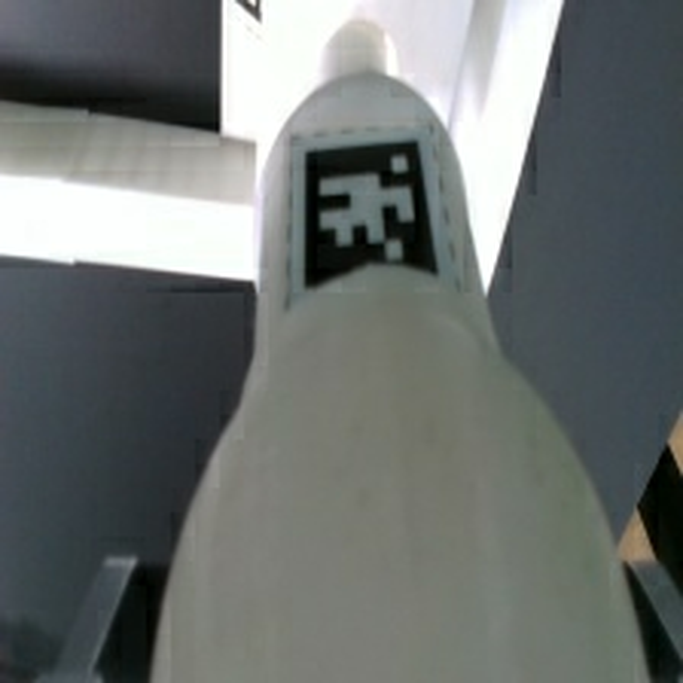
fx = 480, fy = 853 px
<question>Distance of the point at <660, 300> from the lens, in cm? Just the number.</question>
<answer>26.8</answer>
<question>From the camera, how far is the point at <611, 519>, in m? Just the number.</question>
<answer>0.344</answer>
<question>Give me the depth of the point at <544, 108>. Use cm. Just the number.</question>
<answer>21.7</answer>
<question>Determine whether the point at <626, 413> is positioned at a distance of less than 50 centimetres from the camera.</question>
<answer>yes</answer>
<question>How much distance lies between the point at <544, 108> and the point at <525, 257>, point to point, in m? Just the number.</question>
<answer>0.047</answer>
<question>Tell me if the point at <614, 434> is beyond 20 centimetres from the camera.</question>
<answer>yes</answer>
